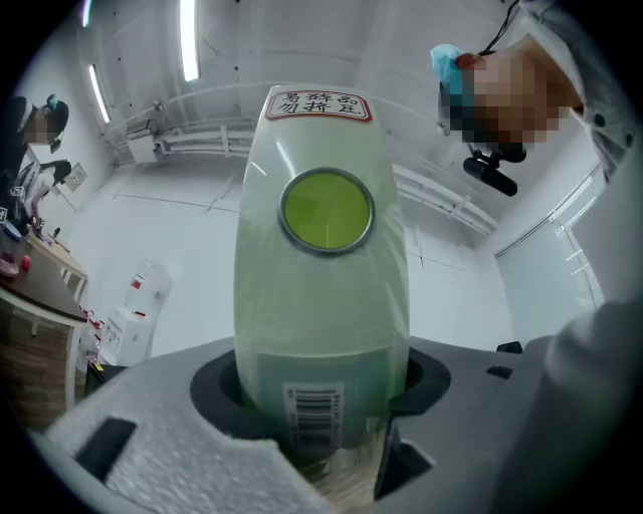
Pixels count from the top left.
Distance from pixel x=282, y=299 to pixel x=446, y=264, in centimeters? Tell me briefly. About 224.1 cm apart.
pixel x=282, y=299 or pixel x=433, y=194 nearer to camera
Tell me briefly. The nearer one is pixel x=282, y=299.
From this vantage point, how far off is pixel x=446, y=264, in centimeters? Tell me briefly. Its depth is about 161.2 cm.
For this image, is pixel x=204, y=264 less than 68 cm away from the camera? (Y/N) N
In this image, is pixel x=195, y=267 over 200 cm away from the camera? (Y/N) N
